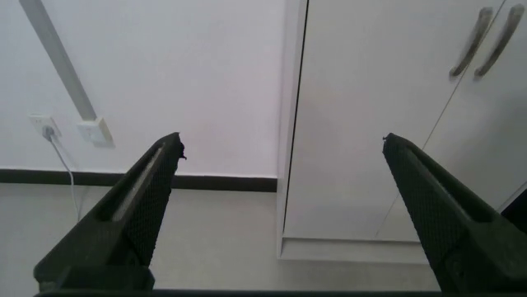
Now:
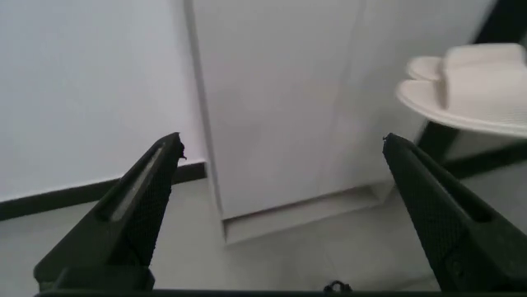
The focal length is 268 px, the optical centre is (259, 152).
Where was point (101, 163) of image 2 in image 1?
[198, 162]
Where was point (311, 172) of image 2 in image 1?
[376, 221]
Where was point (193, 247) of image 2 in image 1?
[253, 253]
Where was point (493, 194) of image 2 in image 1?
out of view
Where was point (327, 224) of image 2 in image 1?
[379, 270]
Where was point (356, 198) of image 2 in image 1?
[416, 253]
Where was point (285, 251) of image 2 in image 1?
[333, 282]
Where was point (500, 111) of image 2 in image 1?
out of view
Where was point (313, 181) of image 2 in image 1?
[375, 229]
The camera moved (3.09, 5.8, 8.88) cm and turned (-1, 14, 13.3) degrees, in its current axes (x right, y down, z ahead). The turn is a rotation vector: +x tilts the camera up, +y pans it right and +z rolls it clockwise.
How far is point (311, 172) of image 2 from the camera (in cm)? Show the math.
Match in image 1: (376, 221)
Lens distortion: small
Without the rotation = (376, 221) rotated by (1, -14, -13.3) degrees = (315, 192)
Disparity in y = 192 − 172 = 20 px
Pixels from centre = 192 − 152 = 40 px
Depth = (focal length × move down − pixels from centre × move ahead) ÷ disparity = (268 × 5.8 − 40 × 8.88) ÷ 20 = (1554.4 − 355.2) ÷ 20 = 1199.2 ÷ 20 = 60.0 cm
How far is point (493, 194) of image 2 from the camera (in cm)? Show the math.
Match in image 1: out of view, so can't triangulate
Estimated depth ≈ 82.8 cm
